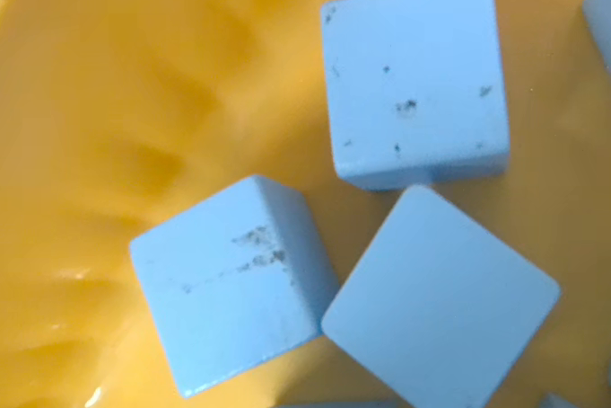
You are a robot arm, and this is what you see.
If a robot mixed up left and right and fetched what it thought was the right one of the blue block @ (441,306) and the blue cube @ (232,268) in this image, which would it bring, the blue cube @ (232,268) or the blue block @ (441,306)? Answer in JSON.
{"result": "the blue cube"}

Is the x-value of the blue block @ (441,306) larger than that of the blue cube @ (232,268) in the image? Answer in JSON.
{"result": "yes"}

